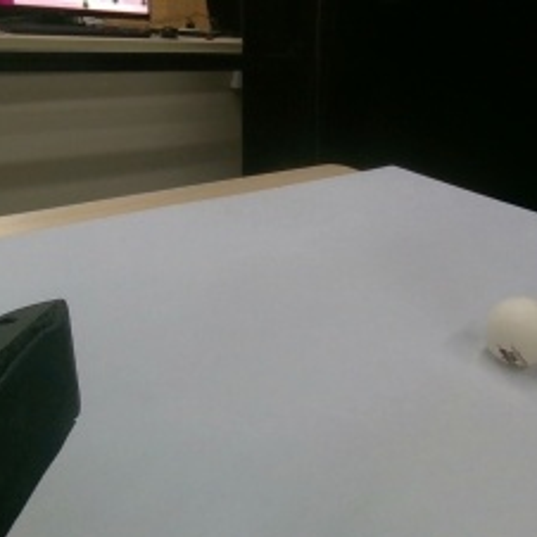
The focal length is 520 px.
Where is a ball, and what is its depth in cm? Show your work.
Location: (521, 331)
Edge pixels: (522, 298), (522, 369)
Apparent size = 369 - 298 = 71 px
Actual size ~ 4.0 cm
Depth = focal length * actual size / apparent size = 520 * 4.0 / 71 = 29.3 cm
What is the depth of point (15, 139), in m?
1.447
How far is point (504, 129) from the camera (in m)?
0.978
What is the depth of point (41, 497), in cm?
20.3
